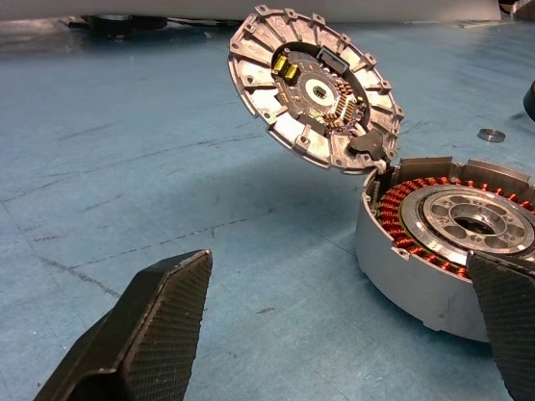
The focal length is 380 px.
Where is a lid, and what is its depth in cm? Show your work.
Location: (321, 96)
Opposite edges: (239, 29), (396, 156)
Size in pixels = sqrt((396 - 239)^2 + (156 - 29)^2) = 202 px
Physical size: about 9.0 cm
Depth = focal length * physical size / size in pixels = 380 * 9.0 / 202 = 16.9 cm
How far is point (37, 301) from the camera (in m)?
0.14
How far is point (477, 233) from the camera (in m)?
0.15
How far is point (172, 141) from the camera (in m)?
0.25
